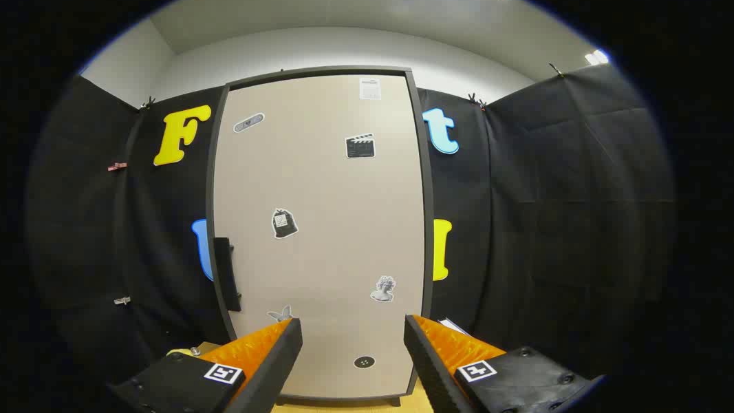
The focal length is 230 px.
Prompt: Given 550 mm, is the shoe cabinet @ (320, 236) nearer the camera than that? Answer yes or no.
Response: yes

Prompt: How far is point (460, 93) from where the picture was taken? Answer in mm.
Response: roughly 1022 mm

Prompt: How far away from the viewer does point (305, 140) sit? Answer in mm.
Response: roughly 327 mm

